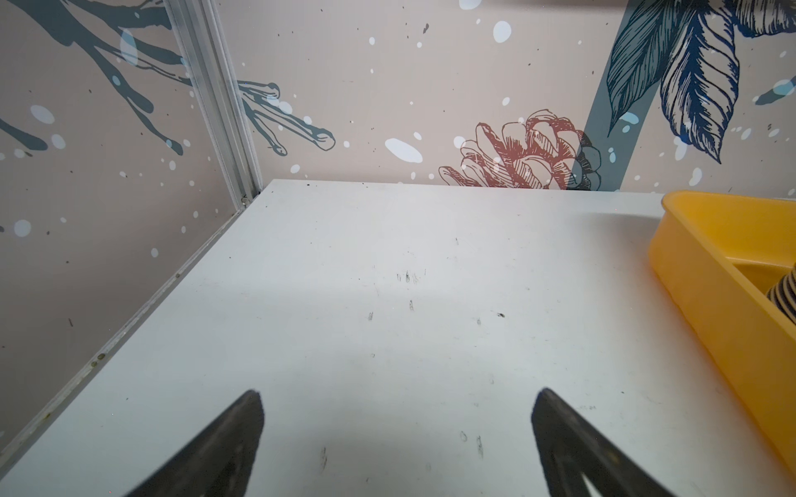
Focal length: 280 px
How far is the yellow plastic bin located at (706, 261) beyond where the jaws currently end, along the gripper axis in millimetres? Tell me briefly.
Around 128 mm forward.

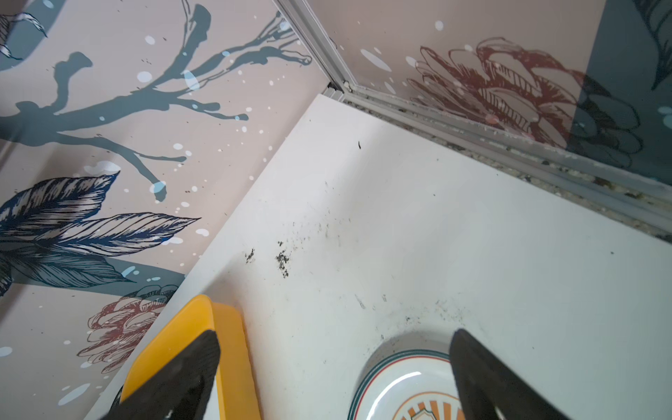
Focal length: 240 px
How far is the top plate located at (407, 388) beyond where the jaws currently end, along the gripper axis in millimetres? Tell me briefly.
Around 75 mm forward.

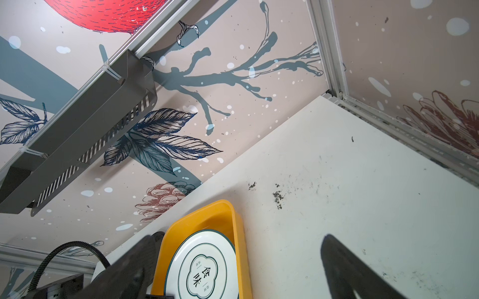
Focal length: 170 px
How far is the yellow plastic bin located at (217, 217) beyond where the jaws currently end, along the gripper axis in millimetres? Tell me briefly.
Around 280 mm forward.

